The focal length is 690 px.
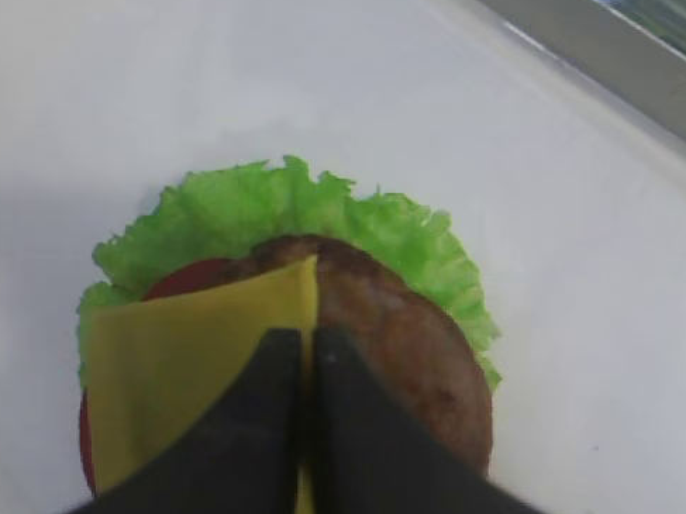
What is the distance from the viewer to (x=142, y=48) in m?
0.227

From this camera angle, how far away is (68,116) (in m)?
0.228

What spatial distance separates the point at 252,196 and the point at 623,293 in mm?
107

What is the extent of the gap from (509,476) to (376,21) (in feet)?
0.465

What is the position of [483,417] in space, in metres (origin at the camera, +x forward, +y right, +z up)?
(0.168, 0.034, -0.038)

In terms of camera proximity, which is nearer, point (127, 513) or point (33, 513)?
point (127, 513)

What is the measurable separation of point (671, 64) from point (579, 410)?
9.6 cm

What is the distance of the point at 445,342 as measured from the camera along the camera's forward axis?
0.167 m

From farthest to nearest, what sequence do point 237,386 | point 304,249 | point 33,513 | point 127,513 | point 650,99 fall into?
point 33,513 > point 650,99 > point 304,249 > point 237,386 > point 127,513

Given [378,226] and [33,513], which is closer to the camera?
[378,226]

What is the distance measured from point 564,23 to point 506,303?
3.17 inches

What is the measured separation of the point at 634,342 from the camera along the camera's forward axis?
19.7 cm

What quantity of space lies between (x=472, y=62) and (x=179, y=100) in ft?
0.309

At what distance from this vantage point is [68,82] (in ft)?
0.753

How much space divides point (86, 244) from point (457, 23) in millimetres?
138

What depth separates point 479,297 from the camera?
0.186 m

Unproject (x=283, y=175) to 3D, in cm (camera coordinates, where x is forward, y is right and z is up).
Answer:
(19.0, -1.6, 2.3)

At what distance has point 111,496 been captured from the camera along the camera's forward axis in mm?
66

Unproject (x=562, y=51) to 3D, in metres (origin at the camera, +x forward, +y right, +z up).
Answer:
(0.204, 0.064, 0.060)

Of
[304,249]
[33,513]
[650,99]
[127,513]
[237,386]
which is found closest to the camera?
[127,513]

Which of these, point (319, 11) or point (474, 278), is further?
point (319, 11)

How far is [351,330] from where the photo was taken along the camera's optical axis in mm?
169

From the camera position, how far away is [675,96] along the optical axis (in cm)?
18.9
